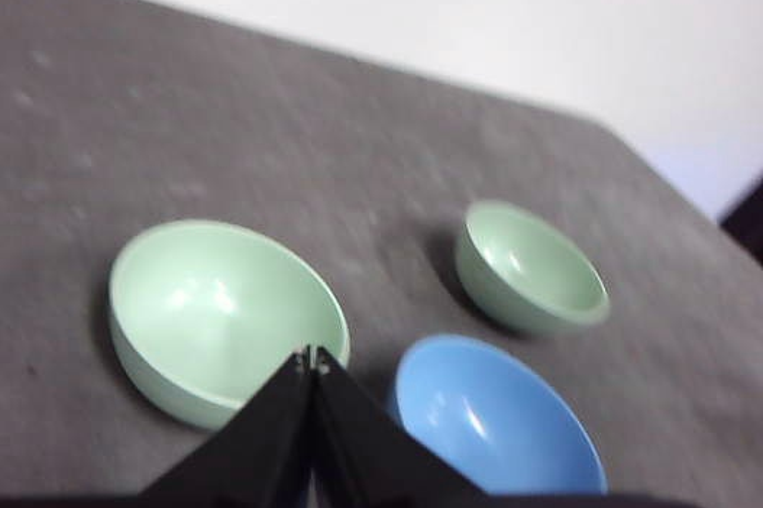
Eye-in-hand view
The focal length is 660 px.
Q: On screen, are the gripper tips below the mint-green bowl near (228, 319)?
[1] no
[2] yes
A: 2
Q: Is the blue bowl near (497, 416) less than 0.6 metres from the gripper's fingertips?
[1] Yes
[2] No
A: 1
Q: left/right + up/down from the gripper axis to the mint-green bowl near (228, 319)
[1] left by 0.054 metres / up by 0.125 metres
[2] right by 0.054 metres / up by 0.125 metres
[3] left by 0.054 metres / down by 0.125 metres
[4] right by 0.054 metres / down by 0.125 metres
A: 3
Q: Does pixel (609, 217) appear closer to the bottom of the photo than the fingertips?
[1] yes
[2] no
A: 2
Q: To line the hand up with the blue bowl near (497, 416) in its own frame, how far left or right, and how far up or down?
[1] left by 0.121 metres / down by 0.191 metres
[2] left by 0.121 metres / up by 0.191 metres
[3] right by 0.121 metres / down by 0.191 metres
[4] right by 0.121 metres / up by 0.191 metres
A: 3
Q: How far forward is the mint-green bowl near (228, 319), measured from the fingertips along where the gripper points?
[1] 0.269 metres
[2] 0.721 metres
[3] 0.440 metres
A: 1
